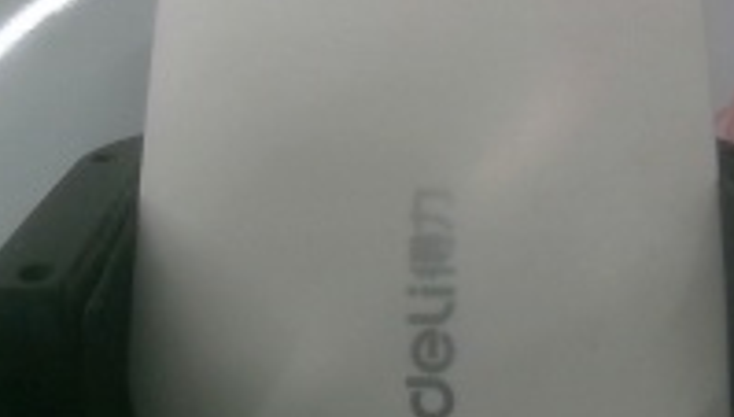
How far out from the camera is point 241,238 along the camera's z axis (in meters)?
0.083

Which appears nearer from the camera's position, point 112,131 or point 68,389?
point 68,389

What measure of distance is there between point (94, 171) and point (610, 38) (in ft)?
0.192

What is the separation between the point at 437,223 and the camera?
3.29 inches

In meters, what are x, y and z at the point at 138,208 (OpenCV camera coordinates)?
(-0.024, 0.000, 0.084)

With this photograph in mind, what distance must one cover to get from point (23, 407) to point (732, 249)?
72 millimetres

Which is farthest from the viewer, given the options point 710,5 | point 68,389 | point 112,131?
point 710,5

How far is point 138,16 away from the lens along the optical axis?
0.477 ft

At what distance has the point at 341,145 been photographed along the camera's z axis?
83mm

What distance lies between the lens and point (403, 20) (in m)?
0.083

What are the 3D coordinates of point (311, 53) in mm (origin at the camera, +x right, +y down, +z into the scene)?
(-6, -16, 83)

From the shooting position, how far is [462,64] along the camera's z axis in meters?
0.084

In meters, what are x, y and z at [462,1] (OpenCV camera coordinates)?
(0.010, -0.022, 0.084)

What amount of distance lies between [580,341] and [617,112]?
0.97 inches

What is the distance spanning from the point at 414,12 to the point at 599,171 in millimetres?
26

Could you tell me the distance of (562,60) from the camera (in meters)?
0.085

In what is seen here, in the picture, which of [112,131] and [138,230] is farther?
[112,131]

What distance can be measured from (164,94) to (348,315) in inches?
1.18

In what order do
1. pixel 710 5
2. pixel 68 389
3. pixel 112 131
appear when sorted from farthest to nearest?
pixel 710 5
pixel 112 131
pixel 68 389

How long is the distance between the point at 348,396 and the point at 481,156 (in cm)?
2.8

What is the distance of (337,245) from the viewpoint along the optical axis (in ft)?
0.272

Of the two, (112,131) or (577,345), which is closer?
(577,345)

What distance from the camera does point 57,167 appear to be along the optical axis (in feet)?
0.462
